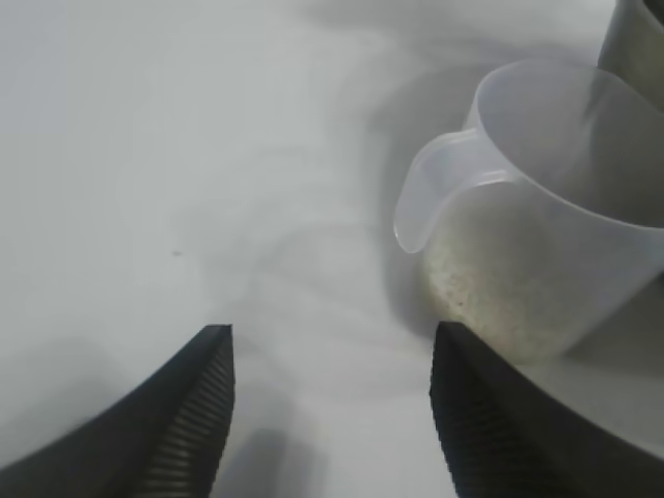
Input: Distance of pixel 561,249 relative to pixel 470,349?
A: 4 cm
B: 3 cm
C: 2 cm
Output: A
Input: Report the depth value at pixel 561,249.
A: 23 cm
B: 8 cm
C: 13 cm
D: 5 cm
Output: C
Input: Is pixel 470,349 set back farther from the camera than pixel 155,258?
A: Yes
B: No
Output: B
Input: From the camera, how far is pixel 246,402?
A: 16 cm
B: 7 cm
C: 11 cm
Output: A
Input: Which is farther away in this picture, pixel 612,42 or pixel 122,31?
A: pixel 612,42
B: pixel 122,31
Output: B
Input: I'm checking: pixel 7,149 further than 10 cm from the camera?
A: Yes
B: No
Output: A
